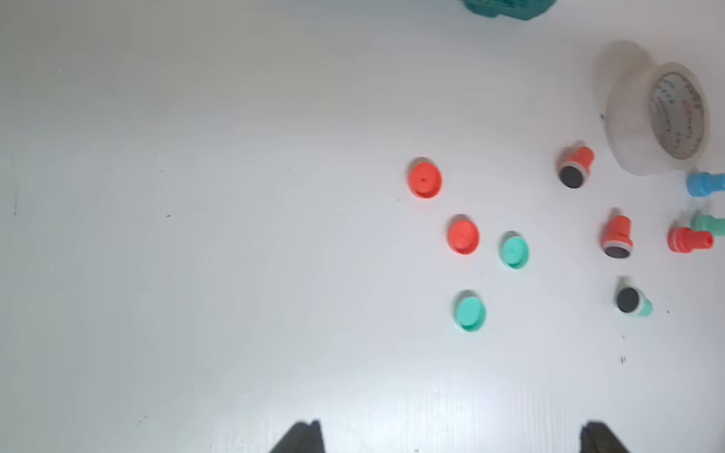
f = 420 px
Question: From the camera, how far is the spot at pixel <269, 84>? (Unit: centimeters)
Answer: Its depth is about 30.2 centimeters.

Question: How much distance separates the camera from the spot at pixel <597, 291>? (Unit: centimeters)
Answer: Roughly 36.5 centimeters from the viewpoint.

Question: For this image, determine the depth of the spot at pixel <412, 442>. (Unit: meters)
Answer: Roughly 0.320 meters from the viewpoint.

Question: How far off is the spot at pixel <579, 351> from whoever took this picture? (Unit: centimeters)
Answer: I'd say 35.9 centimeters.

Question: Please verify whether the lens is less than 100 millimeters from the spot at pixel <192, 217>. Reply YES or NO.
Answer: NO

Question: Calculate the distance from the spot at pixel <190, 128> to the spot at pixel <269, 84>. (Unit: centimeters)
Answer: ~5.6 centimeters

